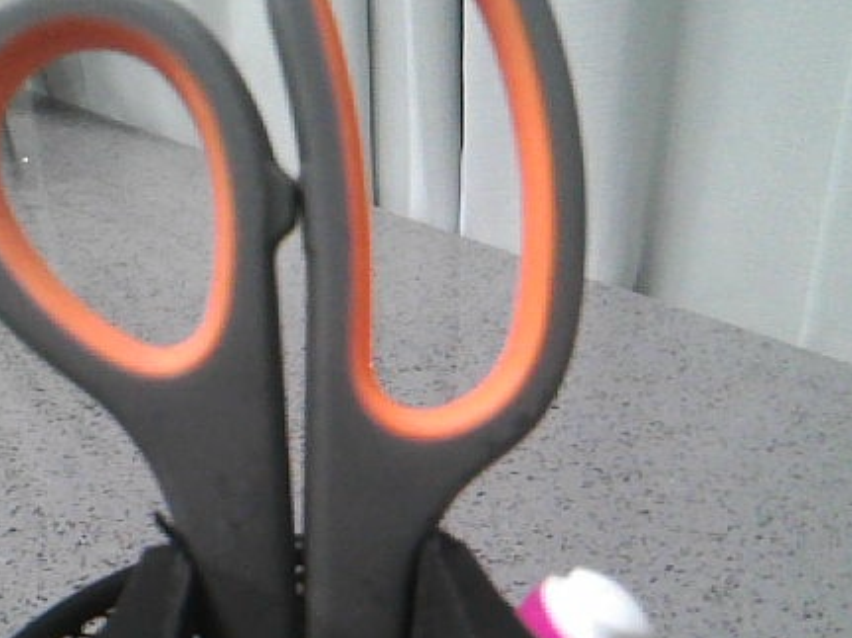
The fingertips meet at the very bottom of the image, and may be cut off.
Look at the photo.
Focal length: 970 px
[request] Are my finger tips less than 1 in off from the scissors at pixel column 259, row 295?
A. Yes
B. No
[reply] B.
